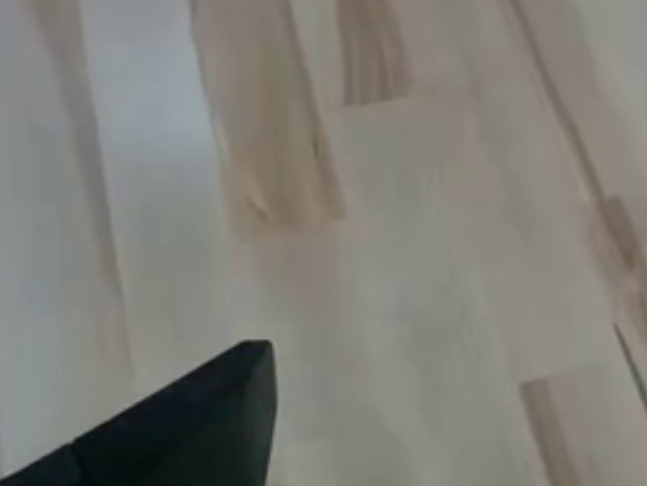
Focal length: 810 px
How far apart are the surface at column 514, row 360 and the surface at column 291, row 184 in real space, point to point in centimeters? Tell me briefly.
Roughly 11.0 centimetres in a straight line.

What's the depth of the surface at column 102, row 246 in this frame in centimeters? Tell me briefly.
Close to 31.4 centimetres.

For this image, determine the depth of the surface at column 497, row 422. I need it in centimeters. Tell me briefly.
Depth: 28.3 centimetres.

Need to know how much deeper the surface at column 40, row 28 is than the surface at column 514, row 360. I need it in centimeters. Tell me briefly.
The gap is 6.3 centimetres.

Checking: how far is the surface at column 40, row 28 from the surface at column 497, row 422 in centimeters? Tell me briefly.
~24.5 centimetres

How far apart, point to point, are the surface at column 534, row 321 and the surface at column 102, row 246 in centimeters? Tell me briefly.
About 16.3 centimetres apart.

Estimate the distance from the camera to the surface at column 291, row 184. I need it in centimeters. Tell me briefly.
32.3 centimetres from the camera.

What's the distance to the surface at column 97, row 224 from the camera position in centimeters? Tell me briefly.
31.8 centimetres, roughly.

